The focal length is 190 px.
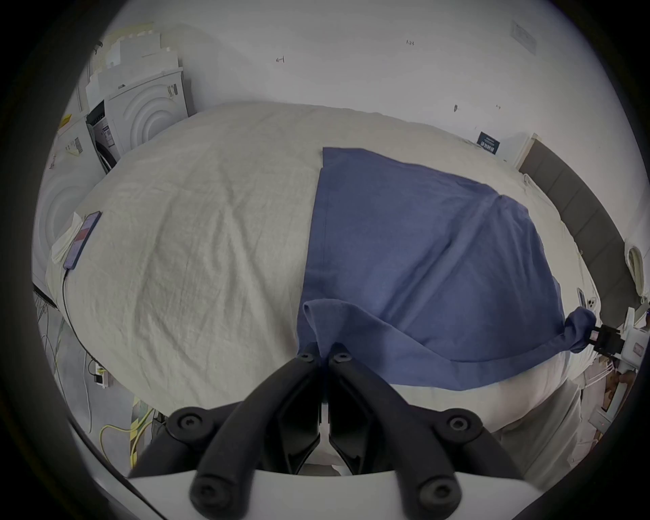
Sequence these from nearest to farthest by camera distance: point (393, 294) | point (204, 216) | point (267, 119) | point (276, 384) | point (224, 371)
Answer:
point (276, 384) < point (224, 371) < point (393, 294) < point (204, 216) < point (267, 119)

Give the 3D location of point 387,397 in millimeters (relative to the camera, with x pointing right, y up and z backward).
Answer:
(23, -51, -57)

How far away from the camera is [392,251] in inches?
9.57

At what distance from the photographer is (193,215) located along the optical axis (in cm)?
24.7

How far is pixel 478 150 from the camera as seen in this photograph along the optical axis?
2.303ft

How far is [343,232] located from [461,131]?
1.184 metres

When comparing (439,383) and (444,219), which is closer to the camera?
(439,383)

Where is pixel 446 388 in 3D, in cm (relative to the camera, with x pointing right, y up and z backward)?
(13.2, -14.0, -15.2)

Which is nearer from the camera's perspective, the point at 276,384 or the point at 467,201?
the point at 276,384

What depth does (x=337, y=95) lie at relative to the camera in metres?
0.777

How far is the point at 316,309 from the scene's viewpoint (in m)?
0.125

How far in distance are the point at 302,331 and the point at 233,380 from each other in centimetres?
8.5

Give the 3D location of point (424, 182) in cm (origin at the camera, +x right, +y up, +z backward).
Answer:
(21.3, 16.9, -35.7)

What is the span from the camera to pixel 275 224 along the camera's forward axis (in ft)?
0.820

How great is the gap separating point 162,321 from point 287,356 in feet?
0.498

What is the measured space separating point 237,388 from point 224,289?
0.348 feet

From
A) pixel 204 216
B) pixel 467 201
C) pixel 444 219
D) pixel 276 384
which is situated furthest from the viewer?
pixel 467 201

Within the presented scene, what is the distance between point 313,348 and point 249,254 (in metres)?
0.155

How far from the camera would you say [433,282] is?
220 millimetres

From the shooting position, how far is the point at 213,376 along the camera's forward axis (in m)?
0.143

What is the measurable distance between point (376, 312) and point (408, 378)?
77mm

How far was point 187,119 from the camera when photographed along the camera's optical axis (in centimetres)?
59.5
